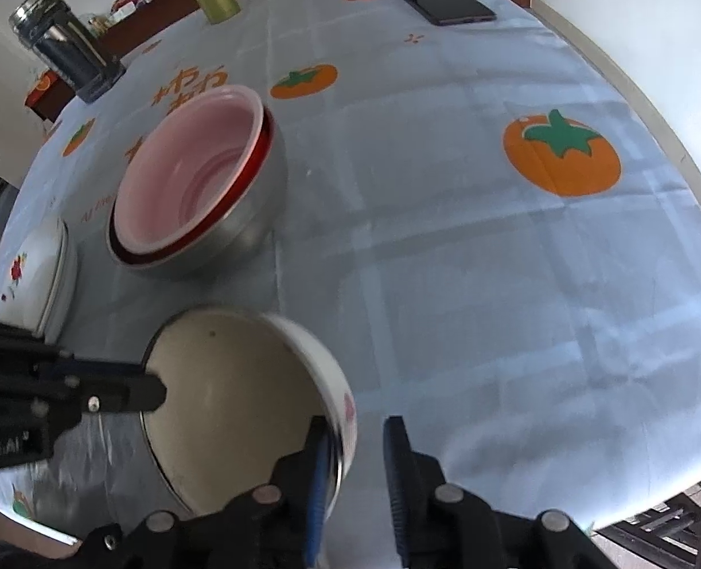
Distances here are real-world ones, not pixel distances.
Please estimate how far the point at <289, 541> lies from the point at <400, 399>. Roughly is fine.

108 millimeters.

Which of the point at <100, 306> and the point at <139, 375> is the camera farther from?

The point at <100, 306>.

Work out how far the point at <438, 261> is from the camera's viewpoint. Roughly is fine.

185 millimeters.

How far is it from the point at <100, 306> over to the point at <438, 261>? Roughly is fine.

273 millimeters.

